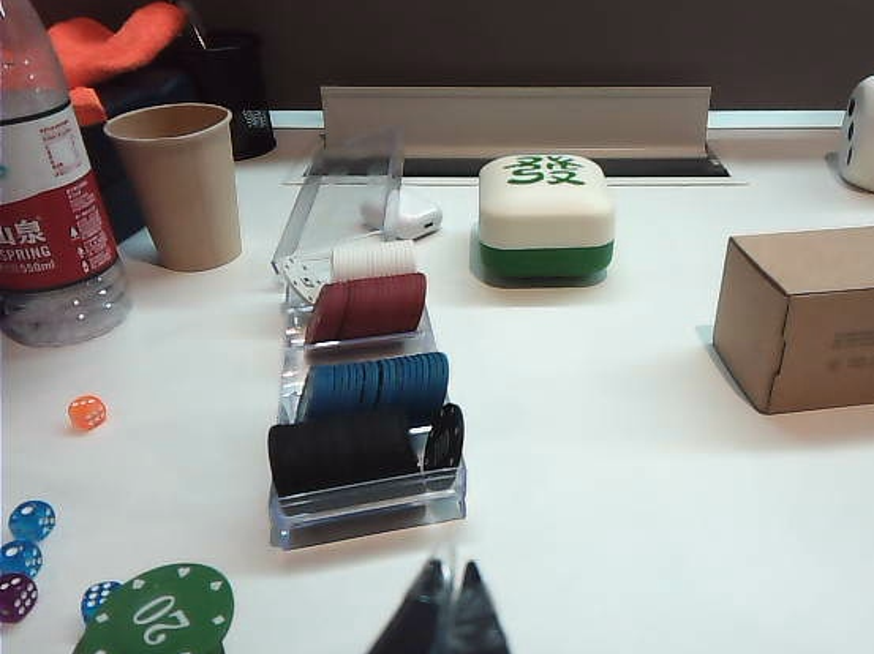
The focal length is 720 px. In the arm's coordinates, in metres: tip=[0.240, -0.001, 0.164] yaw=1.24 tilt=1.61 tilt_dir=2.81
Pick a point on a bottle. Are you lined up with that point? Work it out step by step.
Bottle: at (49, 206)
Spot straight below the gripper: below the picture
Gap right in the picture ≈ -0.234 m
Gap up in the picture ≈ 0.278 m
Picture right, in the arm's axes = (cos(yaw), sin(yaw)) = (cos(1.24), sin(1.24)) = (0.325, 0.946)
Picture up, in the arm's axes = (-sin(yaw), cos(yaw)) = (-0.946, 0.325)
Move = gap right × picture right + gap up × picture up = -0.234 × (0.325, 0.946) + 0.278 × (-0.946, 0.325) = (-0.339, -0.131) m
Target = tip + move = (0.240, -0.001) + (-0.339, -0.131) = (-0.099, -0.132) m
Length of the move = √((-0.339)² + (-0.131)²) = 0.363 m
Lined up (within 0.02 m)? 0.363 ≥ 0.02, so no
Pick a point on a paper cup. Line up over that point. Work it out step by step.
Paper cup: at (179, 185)
Spot straight below the gripper: below the picture
Gap right in the picture ≈ -0.206 m
Gap up in the picture ≈ 0.359 m
Picture right, in the arm's axes = (cos(yaw), sin(yaw)) = (cos(1.24), sin(1.24)) = (0.325, 0.946)
Picture up, in the arm's axes = (-sin(yaw), cos(yaw)) = (-0.946, 0.325)
Move = gap right × picture right + gap up × picture up = -0.206 × (0.325, 0.946) + 0.359 × (-0.946, 0.325) = (-0.407, -0.078) m
Target = tip + move = (0.240, -0.001) + (-0.407, -0.078) = (-0.167, -0.079) m
Length of the move = √((-0.407)² + (-0.078)²) = 0.414 m
Lined up already (within 0.02 m)? 0.414 ≥ 0.02, so no
